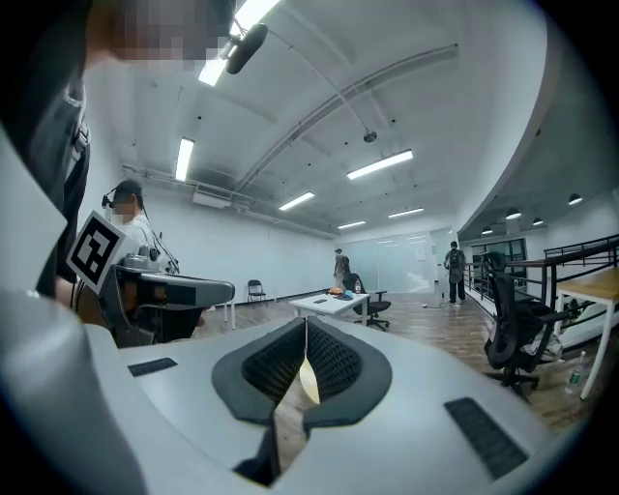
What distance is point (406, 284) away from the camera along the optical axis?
16.287 feet

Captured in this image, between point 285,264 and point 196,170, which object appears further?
point 285,264

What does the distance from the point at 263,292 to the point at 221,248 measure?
1920mm

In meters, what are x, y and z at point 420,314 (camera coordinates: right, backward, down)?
(2.507, -2.589, 1.521)

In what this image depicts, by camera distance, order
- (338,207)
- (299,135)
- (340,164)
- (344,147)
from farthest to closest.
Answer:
(338,207)
(340,164)
(344,147)
(299,135)

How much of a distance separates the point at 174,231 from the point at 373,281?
720.3 centimetres

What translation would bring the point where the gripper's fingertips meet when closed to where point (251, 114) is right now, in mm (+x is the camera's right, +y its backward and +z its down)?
(-880, -1679, -2171)

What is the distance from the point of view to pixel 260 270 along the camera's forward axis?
15.452 feet

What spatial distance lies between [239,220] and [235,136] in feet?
8.816

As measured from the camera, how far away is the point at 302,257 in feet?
19.814

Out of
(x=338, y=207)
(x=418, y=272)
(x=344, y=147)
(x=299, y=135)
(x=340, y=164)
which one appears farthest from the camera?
(x=338, y=207)

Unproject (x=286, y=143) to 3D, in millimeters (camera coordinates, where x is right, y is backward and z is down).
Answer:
(-391, -2440, -1965)

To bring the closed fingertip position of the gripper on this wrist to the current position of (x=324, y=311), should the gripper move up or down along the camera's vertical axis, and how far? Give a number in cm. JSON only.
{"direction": "down", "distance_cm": 55.6}

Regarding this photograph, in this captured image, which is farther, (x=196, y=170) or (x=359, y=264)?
(x=359, y=264)

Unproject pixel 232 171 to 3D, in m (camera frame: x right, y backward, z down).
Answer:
(-1.853, -3.169, -1.859)

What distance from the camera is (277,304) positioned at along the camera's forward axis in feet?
14.835

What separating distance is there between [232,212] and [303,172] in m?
2.512

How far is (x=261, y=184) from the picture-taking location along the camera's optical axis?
4152 mm

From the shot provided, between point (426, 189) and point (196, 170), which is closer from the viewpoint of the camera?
point (196, 170)

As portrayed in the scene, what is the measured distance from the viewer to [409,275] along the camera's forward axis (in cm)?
495.7

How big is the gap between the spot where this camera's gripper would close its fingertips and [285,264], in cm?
544.1

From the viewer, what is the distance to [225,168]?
9.888 ft

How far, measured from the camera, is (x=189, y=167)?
2.689m

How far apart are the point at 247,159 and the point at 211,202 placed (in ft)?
5.236

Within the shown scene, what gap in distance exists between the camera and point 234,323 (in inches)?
104.01

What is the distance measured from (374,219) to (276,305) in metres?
5.430

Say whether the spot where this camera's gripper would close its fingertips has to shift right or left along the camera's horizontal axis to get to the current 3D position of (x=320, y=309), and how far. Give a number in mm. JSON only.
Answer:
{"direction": "right", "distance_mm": 135}
